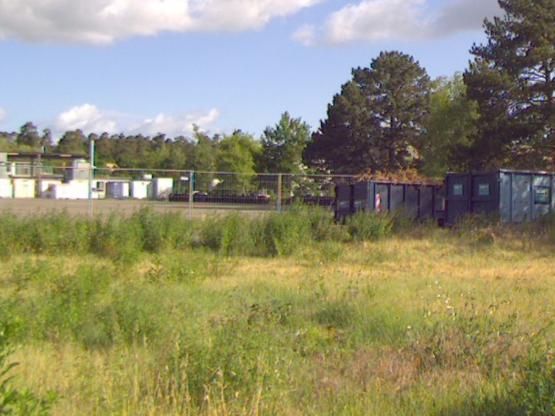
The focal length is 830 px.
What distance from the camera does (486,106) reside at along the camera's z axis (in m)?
60.1

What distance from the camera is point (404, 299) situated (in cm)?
1003

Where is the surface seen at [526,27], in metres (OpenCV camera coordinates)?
(18.54, -12.88, 59.46)

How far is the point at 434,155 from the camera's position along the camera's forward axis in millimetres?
76862

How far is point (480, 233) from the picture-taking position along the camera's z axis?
18607mm

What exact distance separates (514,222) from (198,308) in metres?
12.6

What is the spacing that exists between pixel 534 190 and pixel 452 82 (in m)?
53.1

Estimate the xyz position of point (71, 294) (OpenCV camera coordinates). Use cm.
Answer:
(-185, 75, 804)

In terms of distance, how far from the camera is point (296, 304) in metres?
9.95

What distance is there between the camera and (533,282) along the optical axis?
11938 millimetres

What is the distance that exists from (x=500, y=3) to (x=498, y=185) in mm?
45806

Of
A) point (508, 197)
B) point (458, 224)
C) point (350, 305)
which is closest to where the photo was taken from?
point (350, 305)

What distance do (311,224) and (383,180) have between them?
11.1m

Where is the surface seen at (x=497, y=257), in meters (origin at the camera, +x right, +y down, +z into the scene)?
(4.16, 0.92, 15.33)

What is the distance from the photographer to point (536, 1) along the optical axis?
59.4m

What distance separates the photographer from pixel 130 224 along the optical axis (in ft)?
52.1

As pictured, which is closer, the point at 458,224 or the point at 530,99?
the point at 458,224

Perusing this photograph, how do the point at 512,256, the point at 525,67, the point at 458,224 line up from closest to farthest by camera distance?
the point at 512,256
the point at 458,224
the point at 525,67

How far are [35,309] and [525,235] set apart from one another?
13.7m

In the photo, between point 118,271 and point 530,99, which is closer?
point 118,271

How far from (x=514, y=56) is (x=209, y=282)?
55498 millimetres

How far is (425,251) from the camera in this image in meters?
16.5

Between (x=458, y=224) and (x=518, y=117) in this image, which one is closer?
(x=458, y=224)
